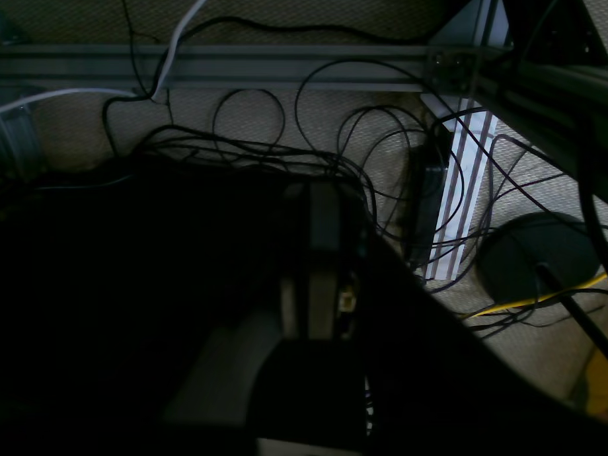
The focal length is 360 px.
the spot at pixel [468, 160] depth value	0.578 m.
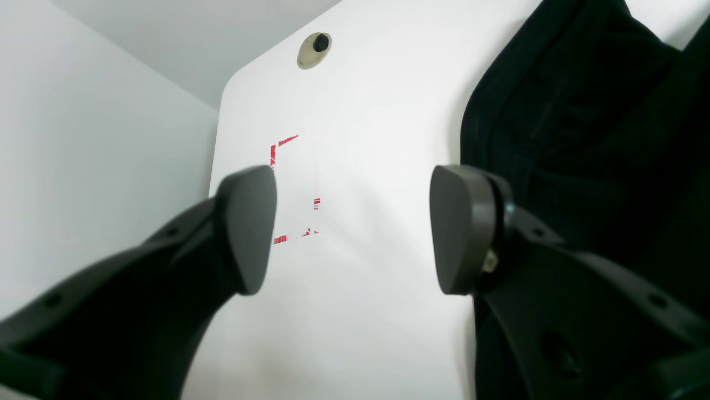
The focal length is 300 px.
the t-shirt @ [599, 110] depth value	0.228 m.
